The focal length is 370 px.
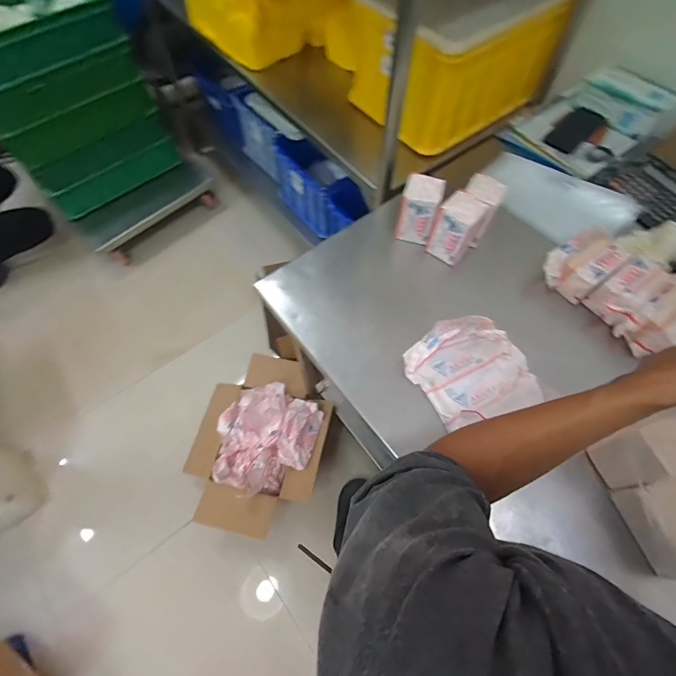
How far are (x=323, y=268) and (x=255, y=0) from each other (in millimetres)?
987

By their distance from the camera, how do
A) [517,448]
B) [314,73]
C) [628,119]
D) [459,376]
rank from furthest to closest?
[314,73]
[628,119]
[459,376]
[517,448]

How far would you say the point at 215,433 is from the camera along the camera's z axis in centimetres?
133.7

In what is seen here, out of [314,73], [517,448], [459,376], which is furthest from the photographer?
[314,73]

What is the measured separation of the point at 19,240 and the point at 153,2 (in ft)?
4.13

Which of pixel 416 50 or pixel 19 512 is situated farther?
pixel 19 512

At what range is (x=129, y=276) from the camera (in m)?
2.00

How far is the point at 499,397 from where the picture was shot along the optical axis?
638mm

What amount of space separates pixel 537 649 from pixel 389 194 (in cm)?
90.1

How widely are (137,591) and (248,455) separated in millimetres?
594

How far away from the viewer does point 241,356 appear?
2150 mm

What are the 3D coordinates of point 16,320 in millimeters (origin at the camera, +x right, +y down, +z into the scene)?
(-1500, -84, 1728)

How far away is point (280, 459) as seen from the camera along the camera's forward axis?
1.25 m

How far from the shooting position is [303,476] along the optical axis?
1.25m

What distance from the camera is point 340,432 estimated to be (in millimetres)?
1418

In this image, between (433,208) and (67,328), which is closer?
(433,208)

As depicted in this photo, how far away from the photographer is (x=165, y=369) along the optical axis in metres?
2.05

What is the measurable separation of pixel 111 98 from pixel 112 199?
47.0cm

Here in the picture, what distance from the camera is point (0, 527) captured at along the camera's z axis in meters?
1.25

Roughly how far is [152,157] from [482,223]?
6.023ft

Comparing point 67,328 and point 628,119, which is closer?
point 628,119

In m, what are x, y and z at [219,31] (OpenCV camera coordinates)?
(-0.401, -1.037, 1.251)

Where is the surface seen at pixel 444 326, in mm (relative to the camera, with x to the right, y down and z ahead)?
(194, -21, 678)
